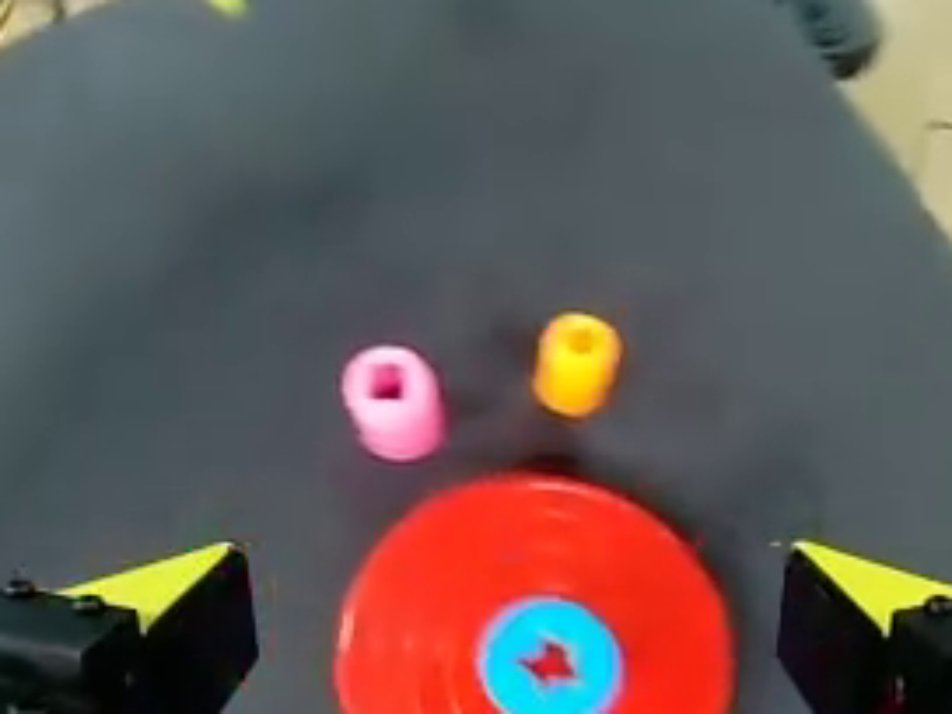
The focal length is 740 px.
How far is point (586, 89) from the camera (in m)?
0.467
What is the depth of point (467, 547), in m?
0.305
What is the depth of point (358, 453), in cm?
34.6
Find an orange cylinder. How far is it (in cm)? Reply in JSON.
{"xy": [579, 355], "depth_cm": 33.3}
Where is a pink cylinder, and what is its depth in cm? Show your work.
Pixel: (393, 400)
Edge pixels: (352, 417), (439, 388)
Size in the image = sqrt((439 - 352)^2 + (417 - 388)^2) = 92 px
Actual size ≈ 3.9 cm
Distance = focal length * actual size / size in the image = 740 * 3.9 / 92 = 31.4 cm
